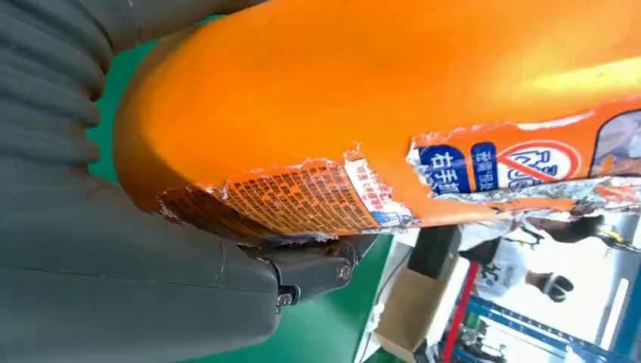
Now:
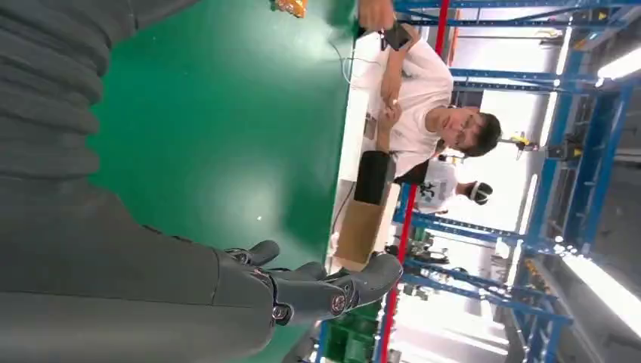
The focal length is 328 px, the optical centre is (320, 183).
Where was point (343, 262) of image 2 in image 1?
[384, 342]
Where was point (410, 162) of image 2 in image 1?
[479, 236]
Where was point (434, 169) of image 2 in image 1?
[502, 249]
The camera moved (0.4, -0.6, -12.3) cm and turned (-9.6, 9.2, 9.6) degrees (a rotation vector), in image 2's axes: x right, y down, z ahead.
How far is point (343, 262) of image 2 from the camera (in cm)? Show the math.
Same point in image 1: (384, 342)
Lens distortion: small
Corrected for the turn = (384, 342) rotated by (9.6, -9.2, -9.6) degrees = (347, 269)
Disparity in y = 269 - 262 = 7 px, too small to triangulate
Depth ≈ 103.1 cm
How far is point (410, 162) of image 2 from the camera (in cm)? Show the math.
Same point in image 1: (479, 236)
Lens distortion: small
Corrected for the turn = (479, 236) rotated by (9.6, -9.2, -9.6) degrees = (419, 158)
Disparity in x = 419 - 410 = 9 px, too small to triangulate
Depth ≈ 143.3 cm
